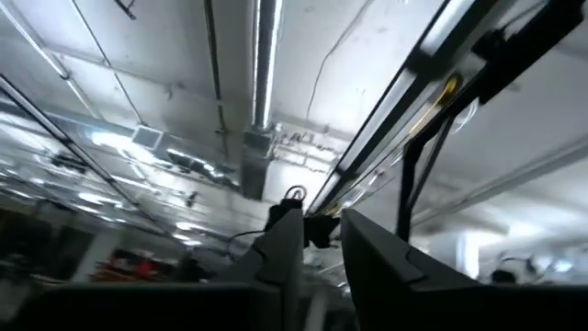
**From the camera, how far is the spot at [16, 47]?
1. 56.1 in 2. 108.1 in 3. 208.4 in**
2. 108.1 in

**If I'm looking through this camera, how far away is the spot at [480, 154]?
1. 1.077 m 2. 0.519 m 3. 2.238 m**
3. 2.238 m

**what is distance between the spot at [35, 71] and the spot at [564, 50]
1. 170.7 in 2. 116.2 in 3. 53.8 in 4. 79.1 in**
1. 170.7 in

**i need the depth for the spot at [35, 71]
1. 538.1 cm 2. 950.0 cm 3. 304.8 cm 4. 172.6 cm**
3. 304.8 cm

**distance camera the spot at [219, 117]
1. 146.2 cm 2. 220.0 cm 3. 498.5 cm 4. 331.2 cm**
4. 331.2 cm

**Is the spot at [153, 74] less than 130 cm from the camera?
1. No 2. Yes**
1. No

